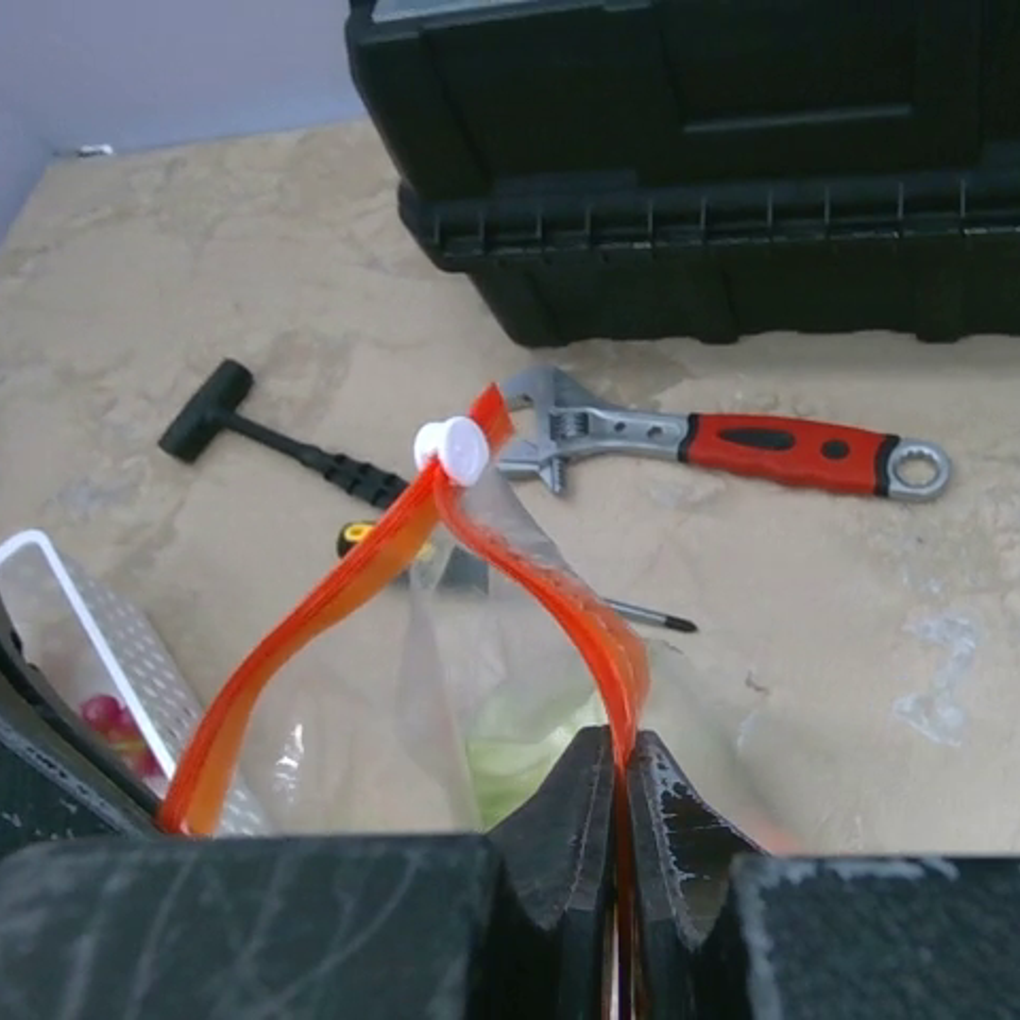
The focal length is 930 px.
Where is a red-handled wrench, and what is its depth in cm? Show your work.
Position in the image: (808, 455)
Endpoints: (537, 426), (914, 501)
Apparent size = √((914 - 537)² + (501 - 426)²) = 384 px
Actual size ≈ 20.4 cm
Depth = focal length · actual size / apparent size = 930 · 20.4 / 384 = 49.4 cm
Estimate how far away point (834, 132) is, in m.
0.375
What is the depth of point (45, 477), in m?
0.622
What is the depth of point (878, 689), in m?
0.410
